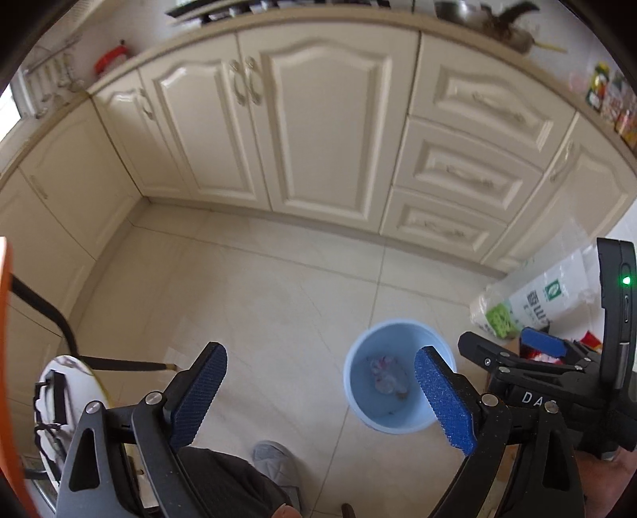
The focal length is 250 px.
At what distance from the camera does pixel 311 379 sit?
709mm

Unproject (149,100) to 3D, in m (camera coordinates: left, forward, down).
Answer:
(0.584, 0.548, -0.607)

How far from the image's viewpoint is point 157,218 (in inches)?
42.21

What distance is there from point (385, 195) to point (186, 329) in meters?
0.79

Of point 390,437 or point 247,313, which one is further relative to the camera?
point 247,313

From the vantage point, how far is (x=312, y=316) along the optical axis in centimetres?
80.8

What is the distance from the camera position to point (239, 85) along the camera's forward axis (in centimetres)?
49.3

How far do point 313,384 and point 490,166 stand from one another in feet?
2.52

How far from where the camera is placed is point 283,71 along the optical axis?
0.44 m

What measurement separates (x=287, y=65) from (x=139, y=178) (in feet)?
3.27

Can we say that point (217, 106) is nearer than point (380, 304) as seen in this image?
Yes

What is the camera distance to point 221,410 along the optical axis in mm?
659

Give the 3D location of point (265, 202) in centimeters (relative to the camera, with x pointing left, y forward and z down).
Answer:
(20.2, 89.6, -28.2)

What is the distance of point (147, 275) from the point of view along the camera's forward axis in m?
0.91

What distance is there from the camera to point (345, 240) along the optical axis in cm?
95.4

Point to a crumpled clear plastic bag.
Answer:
(386,372)

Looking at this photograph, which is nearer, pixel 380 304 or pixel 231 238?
pixel 380 304

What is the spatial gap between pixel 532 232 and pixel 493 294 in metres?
0.24
